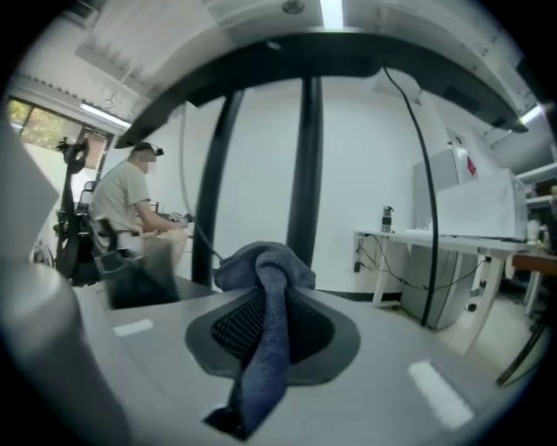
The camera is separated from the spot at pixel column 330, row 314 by 0.06 m.
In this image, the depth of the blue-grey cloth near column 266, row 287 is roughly 0.09 m.
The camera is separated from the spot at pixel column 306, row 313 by 0.07 m.
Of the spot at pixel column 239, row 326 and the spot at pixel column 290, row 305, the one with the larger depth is the spot at pixel column 290, row 305.
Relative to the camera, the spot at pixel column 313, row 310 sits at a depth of 0.06 m.
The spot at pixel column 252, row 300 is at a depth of 0.08 m.
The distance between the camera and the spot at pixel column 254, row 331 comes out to 0.08 m.
